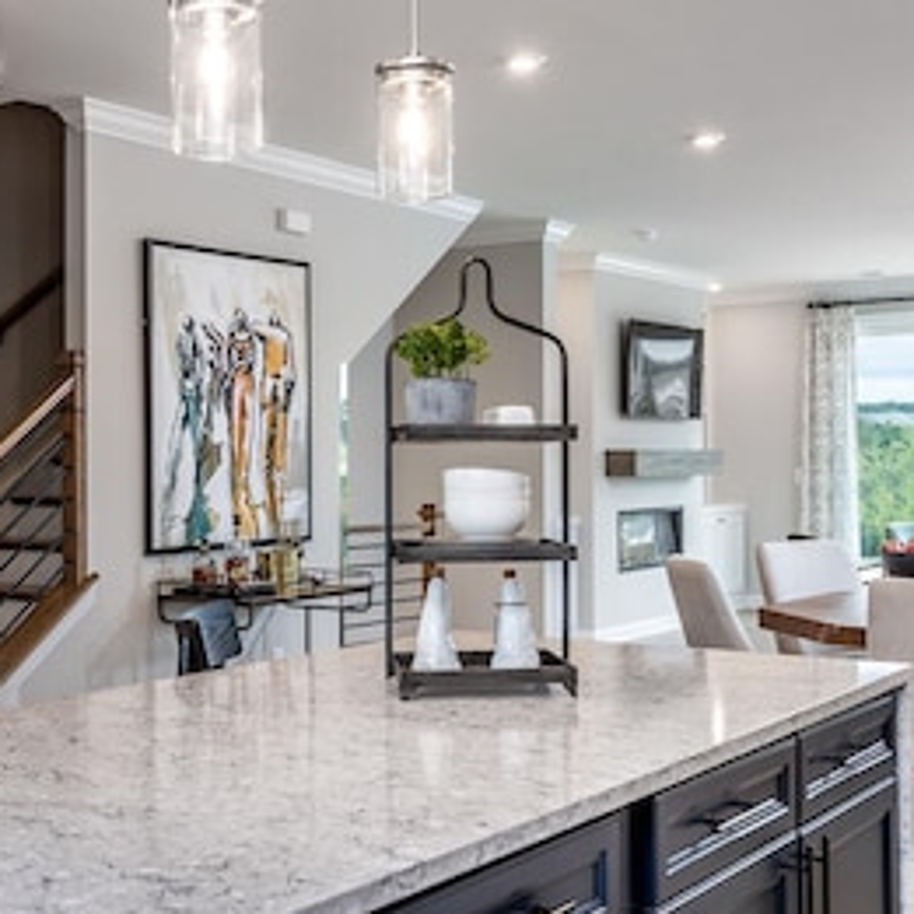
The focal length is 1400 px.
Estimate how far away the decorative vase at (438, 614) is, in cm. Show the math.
Opposite edges: (436, 569), (435, 673)
True size: about 18.0 cm
Size in the image = sqrt((436 - 435)^2 + (673 - 569)^2) = 104 px
Depth = focal length * true size / size in the image = 1400 * 18.0 / 104 = 242.3 cm
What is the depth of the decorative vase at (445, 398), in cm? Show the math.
Opposite edges: (405, 401), (476, 401)
True size: about 13.1 cm
Size in the image = 476 - 405 = 71 px
Depth = focal length * true size / size in the image = 1400 * 13.1 / 71 = 258.3 cm
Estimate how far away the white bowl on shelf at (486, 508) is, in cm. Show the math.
Opposite edges: (441, 503), (530, 503)
True size: about 15.4 cm
Size in the image = 530 - 441 = 89 px
Depth = focal length * true size / size in the image = 1400 * 15.4 / 89 = 242.2 cm
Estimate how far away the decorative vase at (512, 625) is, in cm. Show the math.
Opposite edges: (513, 569), (512, 670)
True size: about 17.8 cm
Size in the image = sqrt((513 - 512)^2 + (670 - 569)^2) = 101 px
Depth = focal length * true size / size in the image = 1400 * 17.8 / 101 = 246.7 cm
